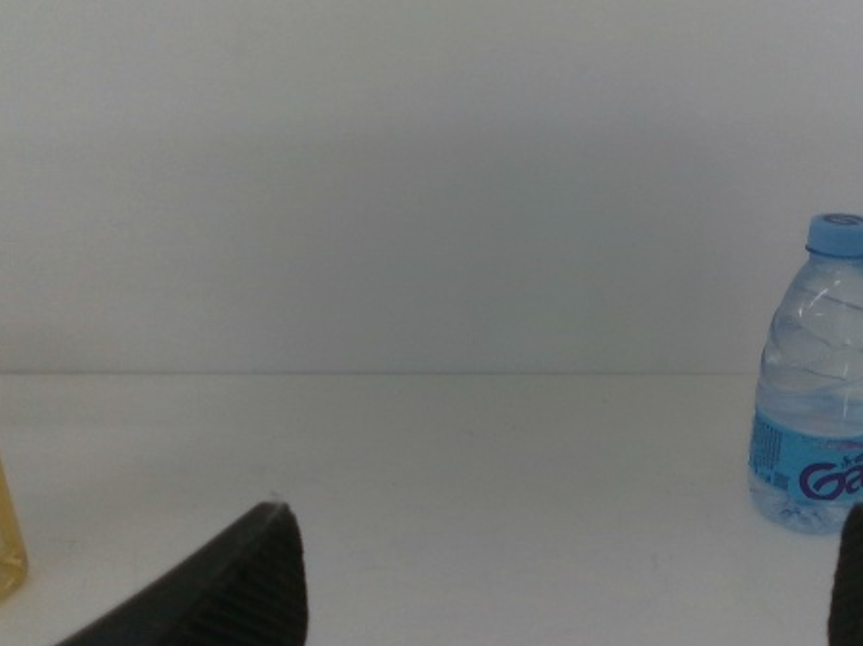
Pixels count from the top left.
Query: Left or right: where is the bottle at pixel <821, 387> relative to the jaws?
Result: right
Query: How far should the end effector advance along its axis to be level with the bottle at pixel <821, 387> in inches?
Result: approximately 12 in
